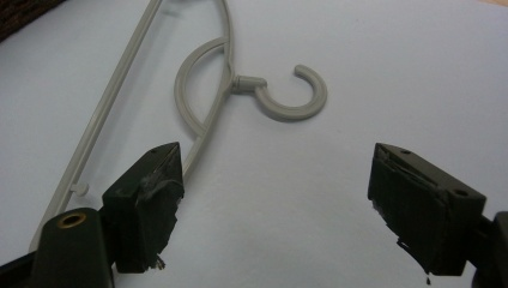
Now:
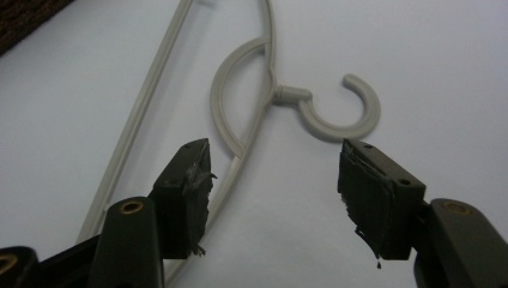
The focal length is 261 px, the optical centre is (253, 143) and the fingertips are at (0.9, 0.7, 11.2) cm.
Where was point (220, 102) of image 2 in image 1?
[184, 95]
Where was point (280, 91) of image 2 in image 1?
[238, 80]
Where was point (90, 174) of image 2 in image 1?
[56, 165]
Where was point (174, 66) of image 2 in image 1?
[140, 67]
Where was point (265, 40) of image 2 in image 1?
[224, 40]
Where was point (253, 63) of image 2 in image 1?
[214, 60]
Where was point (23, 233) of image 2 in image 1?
out of view
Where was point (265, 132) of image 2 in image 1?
[225, 117]
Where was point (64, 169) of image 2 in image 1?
[28, 163]
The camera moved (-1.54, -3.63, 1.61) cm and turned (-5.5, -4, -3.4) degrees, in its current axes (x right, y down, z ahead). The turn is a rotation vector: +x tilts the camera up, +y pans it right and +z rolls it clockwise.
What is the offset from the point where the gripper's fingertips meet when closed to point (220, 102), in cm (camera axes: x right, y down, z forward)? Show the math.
In image 1: (184, 95)
Lens distortion: small
Corrected for the turn = (184, 95) rotated by (5.5, 4, 3.4) degrees = (206, 66)
Parallax in y = 66 - 102 = -36 px
Pixels from centre = 66 - 143 = -77 px
Depth = (focal length * move down - pixels from centre * move ahead) / parallax = (261 * (-3.63) - (-77) * 1.61) / (-36) = (-947.43 - (-123.97)) / (-36) = -823.46 / (-36) = 22.9 cm
Right of the camera = (x - centre x) * depth / focal length = (220 - 253) * 22.9 / 261 = -2.9 cm
Down from the camera = (y - centre y) * depth / focal length = (102 - 143) * 22.9 / 261 = -3.6 cm
Offset = (right, down, depth) - fingertips = (-2.9, -3.6, 22.9) - (0.9, 0.7, 11.2) = (-3.8, -4.3, 11.7) cm
Between the fingers? no
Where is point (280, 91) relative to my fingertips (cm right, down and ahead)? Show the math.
In image 1: (238, 80)
Lens distortion: small
Corrected for the turn = (238, 80) rotated by (5.5, 4, 3.4) degrees = (261, 53)
Parallax in y = 53 - 91 = -38 px
Pixels from centre = 53 - 143 = -90 px
Depth = (focal length * move down - pixels from centre * move ahead) / parallax = (261 * (-3.63) - (-90) * 1.61) / (-38) = (-947.43 - (-144.9)) / (-38) = -802.53 / (-38) = 21.1 cm
Right of the camera = (x - centre x) * depth / focal length = (280 - 253) * 21.1 / 261 = 2.2 cm
Down from the camera = (y - centre y) * depth / focal length = (91 - 143) * 21.1 / 261 = -4.2 cm
Offset = (right, down, depth) - fingertips = (2.2, -4.2, 21.1) - (0.9, 0.7, 11.2) = (1.3, -4.9, 9.9) cm
Between the fingers? no
